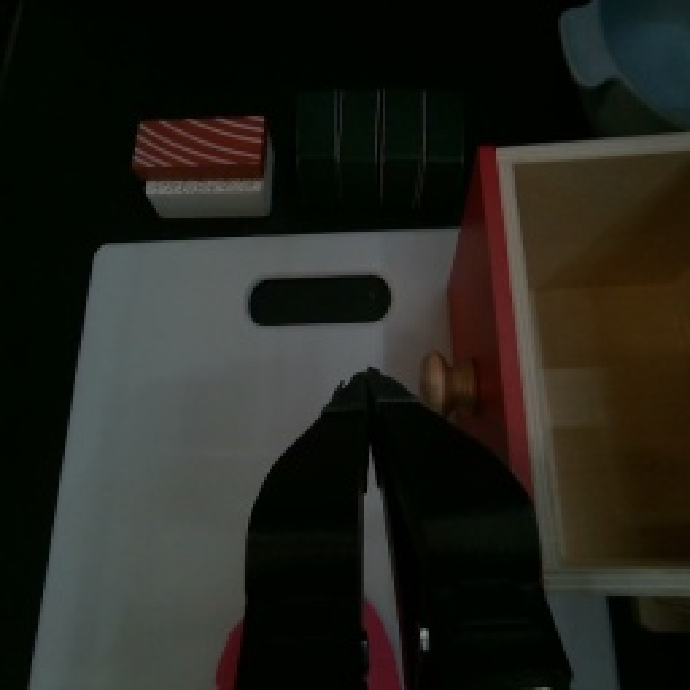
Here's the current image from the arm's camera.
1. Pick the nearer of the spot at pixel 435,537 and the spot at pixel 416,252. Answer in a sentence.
From the camera's viewpoint, the closer of the spot at pixel 435,537 and the spot at pixel 416,252 is the spot at pixel 435,537.
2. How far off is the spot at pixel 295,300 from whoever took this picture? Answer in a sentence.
From the lens, the spot at pixel 295,300 is about 25.0 centimetres away.
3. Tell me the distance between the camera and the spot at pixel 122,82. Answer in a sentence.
The z-distance from the camera to the spot at pixel 122,82 is 30.4 centimetres.
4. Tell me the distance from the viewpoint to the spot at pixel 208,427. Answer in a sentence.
The camera depth at the spot at pixel 208,427 is 23.3 centimetres.
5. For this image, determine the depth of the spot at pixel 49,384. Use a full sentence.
The camera's distance to the spot at pixel 49,384 comes out to 24.4 centimetres.
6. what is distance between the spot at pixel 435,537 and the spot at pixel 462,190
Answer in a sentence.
The vector from the spot at pixel 435,537 to the spot at pixel 462,190 has a length of 21.5 centimetres.
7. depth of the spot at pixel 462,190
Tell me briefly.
The spot at pixel 462,190 sits 25.6 centimetres from the camera.
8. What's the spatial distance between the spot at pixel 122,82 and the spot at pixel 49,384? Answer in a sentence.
Going straight from the spot at pixel 122,82 to the spot at pixel 49,384 covers 17.1 centimetres.
